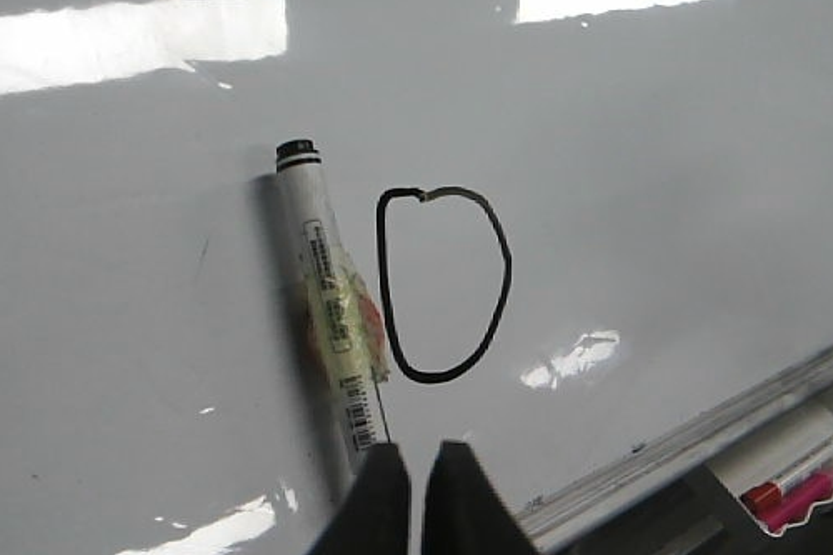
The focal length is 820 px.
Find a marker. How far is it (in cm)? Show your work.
Location: (334, 285)
Opposite edges: (309, 309), (366, 295)
Size in pixels = √((366 - 309)² + (309 - 295)²) = 59 px
Actual size ≈ 2.1 cm
Depth = focal length · actual size / size in pixels = 820 · 2.1 / 59 = 29.2 cm
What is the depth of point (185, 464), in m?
0.253
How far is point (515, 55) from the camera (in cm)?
37.3
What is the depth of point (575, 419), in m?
0.350
